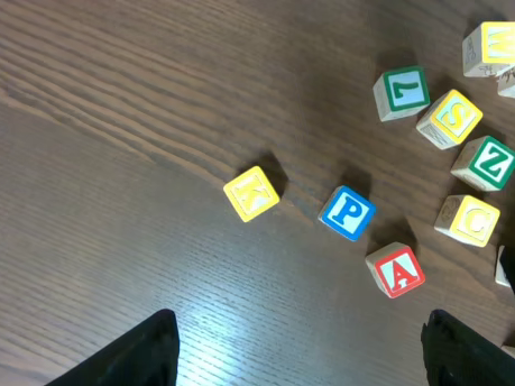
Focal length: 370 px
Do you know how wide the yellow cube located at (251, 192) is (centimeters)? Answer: ~2.9 centimeters
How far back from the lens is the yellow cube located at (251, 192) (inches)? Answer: ~10.2 inches
